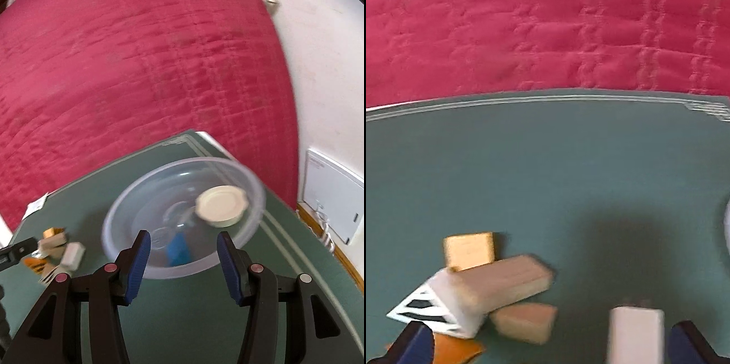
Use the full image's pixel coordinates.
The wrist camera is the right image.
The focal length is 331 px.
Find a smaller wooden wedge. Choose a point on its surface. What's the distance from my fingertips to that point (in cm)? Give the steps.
Where the fingertips would meet: at (552, 317), depth ≈ 13.1 cm
Smaller wooden wedge: at (526, 321), depth ≈ 18.9 cm
Ahead = object depth - fingertip depth = 18.9 - 13.1 = 5.8 cm
Right of the fingertips ≈ -1.6 cm
Down from the fingertips ≈ 1.8 cm
Straight-line distance = √(ahead² + right² + down²) = √(5.8² + (-1.6)² + 1.8²) = 6.3 cm
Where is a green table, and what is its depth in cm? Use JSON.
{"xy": [551, 156], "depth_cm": 34.8}
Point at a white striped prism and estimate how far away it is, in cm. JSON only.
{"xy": [433, 310], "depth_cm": 18.3}
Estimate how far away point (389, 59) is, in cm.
42.7
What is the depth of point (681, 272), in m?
0.240
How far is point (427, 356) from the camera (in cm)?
10.0
